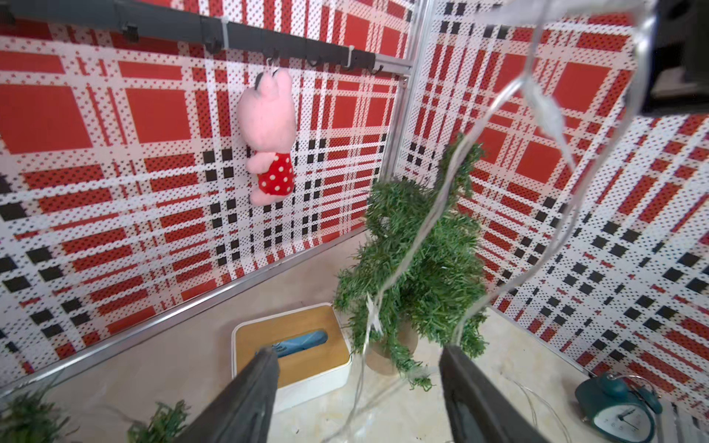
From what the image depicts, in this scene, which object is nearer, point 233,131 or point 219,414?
point 219,414

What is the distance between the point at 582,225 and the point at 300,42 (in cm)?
64.6

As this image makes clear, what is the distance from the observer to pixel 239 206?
21.04 inches

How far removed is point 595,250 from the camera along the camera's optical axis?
1.705 ft

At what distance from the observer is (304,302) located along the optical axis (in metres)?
0.55

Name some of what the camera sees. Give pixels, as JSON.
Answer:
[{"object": "clear-wire string light", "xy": [545, 107]}]

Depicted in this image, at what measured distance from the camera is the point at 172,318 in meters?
0.49

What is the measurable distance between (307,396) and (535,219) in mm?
589

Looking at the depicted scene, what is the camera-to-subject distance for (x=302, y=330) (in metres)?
0.43

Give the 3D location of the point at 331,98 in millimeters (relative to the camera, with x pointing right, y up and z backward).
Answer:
(-61, 253, -557)

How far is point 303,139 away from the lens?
562 millimetres

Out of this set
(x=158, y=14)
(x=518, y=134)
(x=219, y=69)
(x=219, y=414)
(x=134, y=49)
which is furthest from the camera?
(x=518, y=134)

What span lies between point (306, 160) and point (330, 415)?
475mm

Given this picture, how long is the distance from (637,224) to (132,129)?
85.8cm

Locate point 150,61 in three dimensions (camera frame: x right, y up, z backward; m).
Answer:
(-0.271, 0.192, -0.325)

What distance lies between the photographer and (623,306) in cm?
51.4

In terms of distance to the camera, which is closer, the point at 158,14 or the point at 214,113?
the point at 158,14

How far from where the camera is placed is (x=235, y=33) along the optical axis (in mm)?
341
